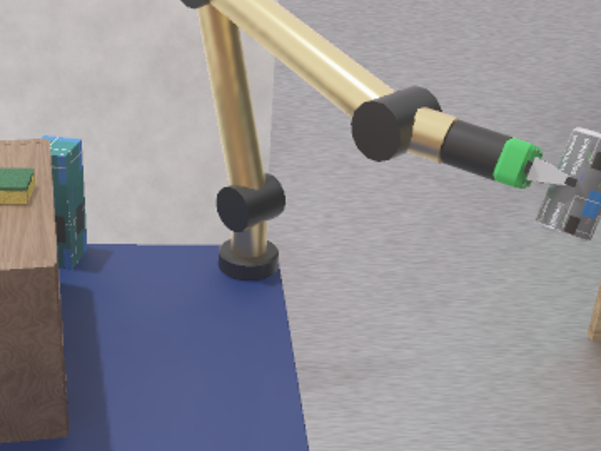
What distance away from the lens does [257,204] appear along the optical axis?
1.55 m

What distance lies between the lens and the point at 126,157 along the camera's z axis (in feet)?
6.49

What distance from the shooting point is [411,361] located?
2521mm

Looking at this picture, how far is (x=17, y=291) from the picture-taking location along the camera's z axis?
1099 mm

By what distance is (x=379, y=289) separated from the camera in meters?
2.83

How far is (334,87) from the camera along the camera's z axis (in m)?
1.28

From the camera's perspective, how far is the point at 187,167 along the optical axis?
6.573 ft
